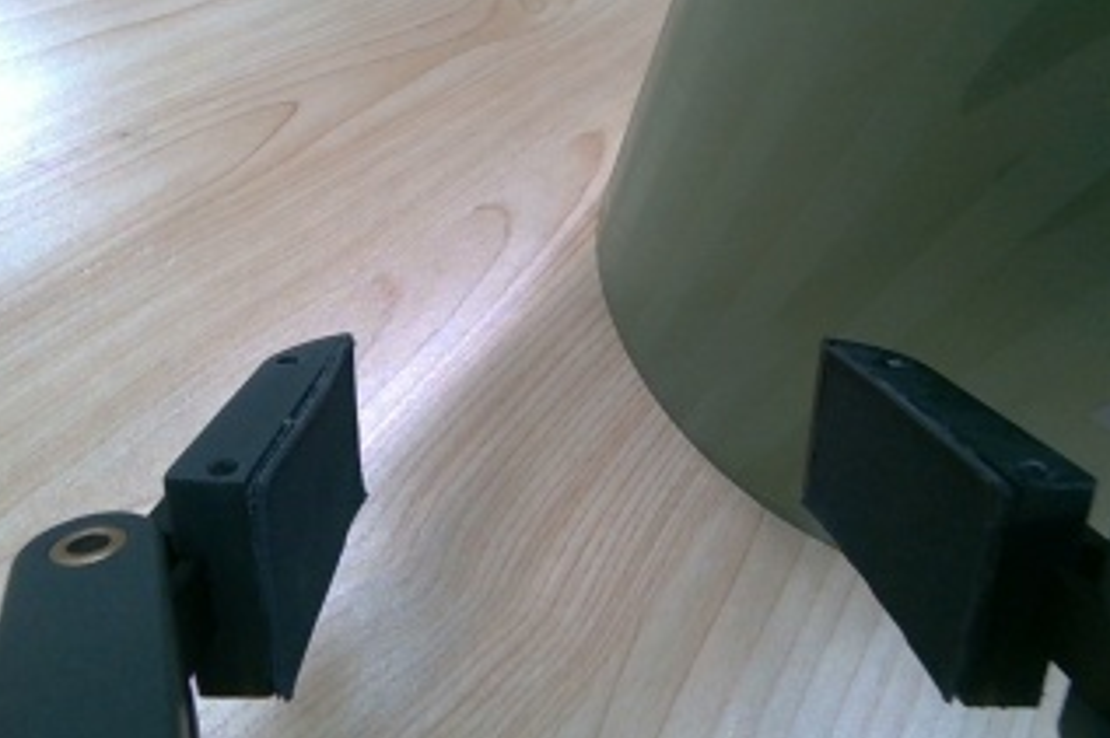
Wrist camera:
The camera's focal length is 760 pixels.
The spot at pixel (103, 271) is 0 millimetres above the work surface.
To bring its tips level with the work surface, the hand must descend 57 millimetres.
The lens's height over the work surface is 151 millimetres.
